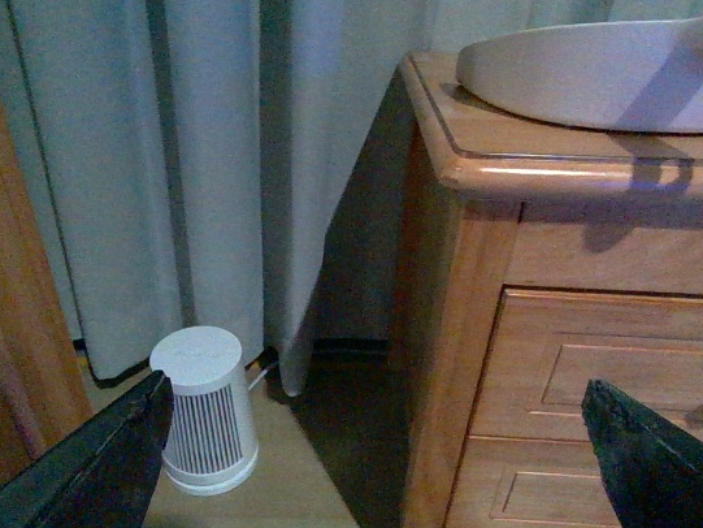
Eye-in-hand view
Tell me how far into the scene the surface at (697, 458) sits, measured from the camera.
Estimated at 7.5 centimetres.
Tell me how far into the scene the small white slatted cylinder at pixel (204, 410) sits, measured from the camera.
Estimated at 62.8 centimetres.
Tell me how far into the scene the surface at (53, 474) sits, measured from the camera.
Estimated at 6.9 centimetres.
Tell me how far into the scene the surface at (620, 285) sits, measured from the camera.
Estimated at 35.4 centimetres.
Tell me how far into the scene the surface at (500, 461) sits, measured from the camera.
Estimated at 45.0 centimetres.
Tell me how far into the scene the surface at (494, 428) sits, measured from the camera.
Estimated at 42.8 centimetres.
